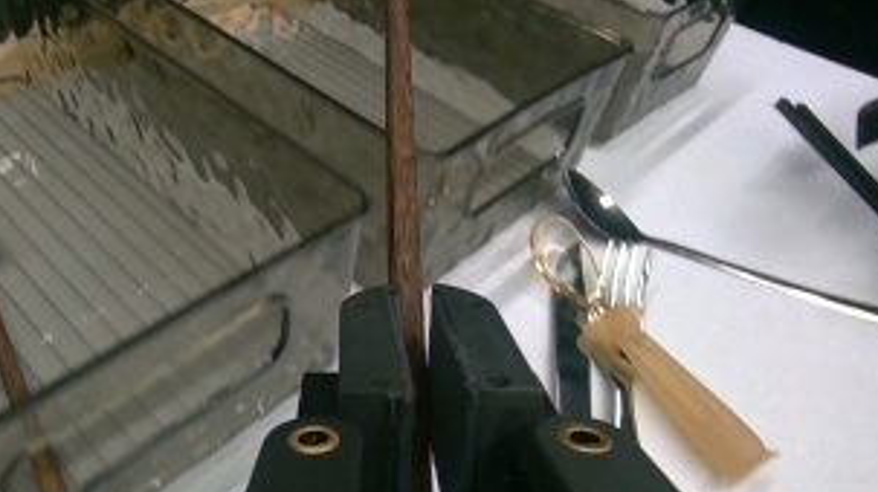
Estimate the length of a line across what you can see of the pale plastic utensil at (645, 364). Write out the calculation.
Physical size ≈ 13.5 cm
Edge pixels: (530, 233), (744, 477)
Size in the image = sqrt((744 - 530)^2 + (477 - 233)^2) = 325 px
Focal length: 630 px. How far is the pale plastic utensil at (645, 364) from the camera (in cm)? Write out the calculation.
Distance from the camera = focal length * physical size / size in the image = 630 * 13.5 / 325 = 26.2 cm
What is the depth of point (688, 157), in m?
0.37
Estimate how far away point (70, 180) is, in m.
0.29
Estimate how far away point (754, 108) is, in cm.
42.6
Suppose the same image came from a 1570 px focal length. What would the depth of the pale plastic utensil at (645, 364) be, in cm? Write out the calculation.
Distance from the camera = focal length * physical size / size in the image = 1570 * 13.5 / 325 = 65.2 cm
